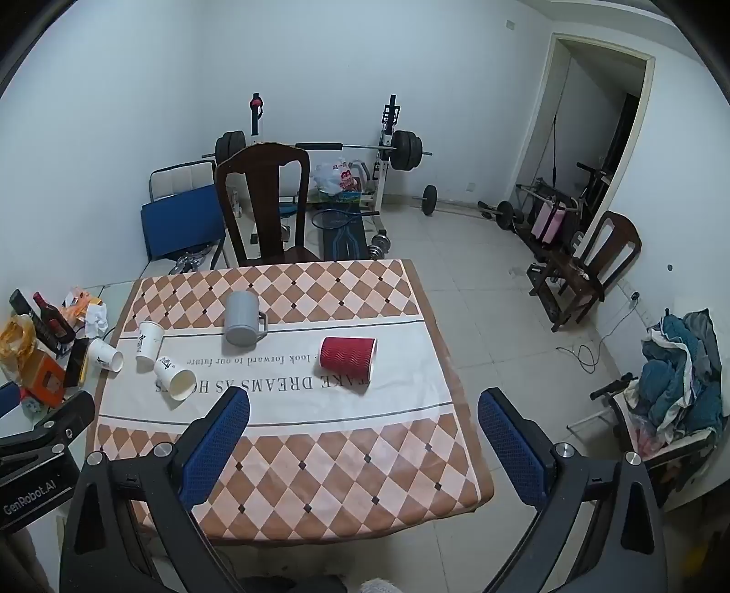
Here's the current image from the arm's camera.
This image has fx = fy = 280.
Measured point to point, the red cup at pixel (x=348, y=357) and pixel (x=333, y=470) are 0.226 m apart.
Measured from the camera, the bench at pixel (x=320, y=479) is 0.442 m away.
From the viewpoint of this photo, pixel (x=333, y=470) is 0.458 m away.
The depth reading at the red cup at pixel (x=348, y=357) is 0.551 m.
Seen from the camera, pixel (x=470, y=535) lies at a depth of 0.878 m.
